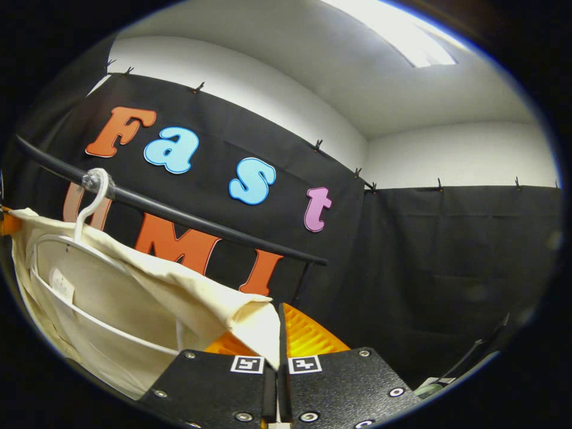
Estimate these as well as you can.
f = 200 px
Prompt: How far away does the surface at 248,143 sit from the point where this was shot? Tell me briefly.
Response: Approximately 37.9 in.

Prompt: How far off is the surface at 218,254 from whoever took this picture? Answer in a sentence.
Response: Its depth is about 32.6 in.

Prompt: Which is farther away in this picture, the surface at 378,298 or the surface at 206,217? Answer in a sentence.
Response: The surface at 378,298, it's more distant.

